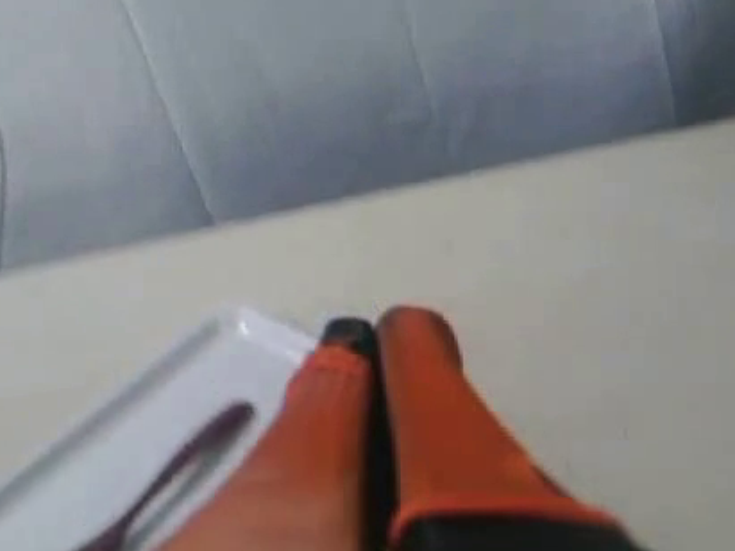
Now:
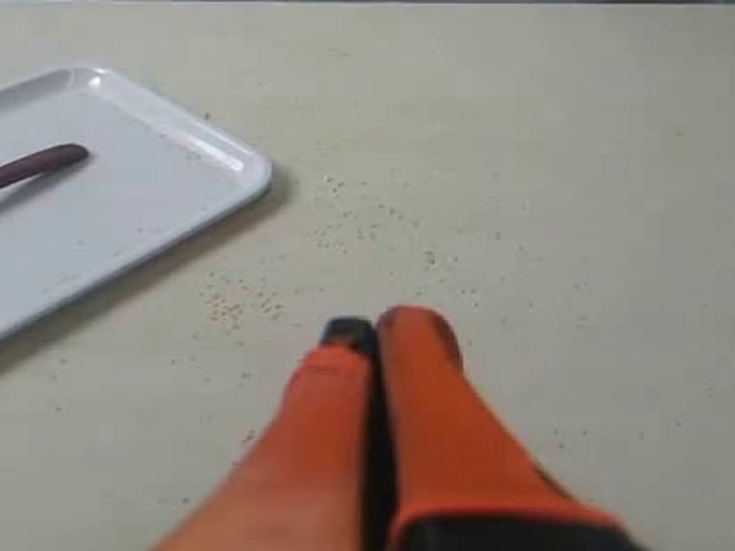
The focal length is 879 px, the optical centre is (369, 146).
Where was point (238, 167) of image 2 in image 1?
hidden
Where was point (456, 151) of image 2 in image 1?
[570, 335]
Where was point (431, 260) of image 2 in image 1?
[570, 465]
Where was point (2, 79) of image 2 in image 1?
[164, 335]
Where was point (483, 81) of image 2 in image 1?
[580, 249]
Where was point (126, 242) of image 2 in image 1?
hidden
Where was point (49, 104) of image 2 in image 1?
[208, 355]
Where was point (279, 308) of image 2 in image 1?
hidden
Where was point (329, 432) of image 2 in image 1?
on the gripper
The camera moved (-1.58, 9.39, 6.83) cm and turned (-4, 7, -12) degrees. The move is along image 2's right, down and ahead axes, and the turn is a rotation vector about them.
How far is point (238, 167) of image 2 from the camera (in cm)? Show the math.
In image 1: hidden, so can't triangulate
Depth by eye ≈ 48.1 cm
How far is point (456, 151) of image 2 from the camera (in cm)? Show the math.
In image 1: (570, 335)
Lens distortion: small
Corrected for the turn = (570, 335) rotated by (4, -7, 12) degrees = (423, 295)
Parallax in y = 295 - 151 = 144 px
Pixels from centre = 295 - 146 = 149 px
Depth = (focal length × move down - pixels from centre × move ahead) / parallax = (879 × 9.39 - 149 × 6.83) / 144 = (8253.81 - 1017.67) / 144 = 7236.14 / 144 = 50.3 cm
